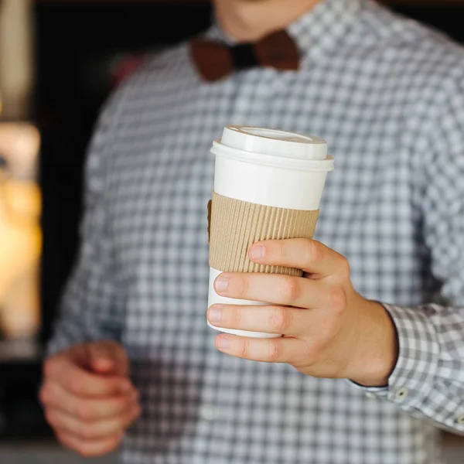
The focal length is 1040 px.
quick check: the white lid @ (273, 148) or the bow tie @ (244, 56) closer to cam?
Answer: Looking at the white lid @ (273, 148) and the bow tie @ (244, 56), the camera sits closer to the white lid.
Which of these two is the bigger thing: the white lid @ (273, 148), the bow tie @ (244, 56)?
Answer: Size-wise, of the white lid @ (273, 148) and the bow tie @ (244, 56), the bigger one is the bow tie.
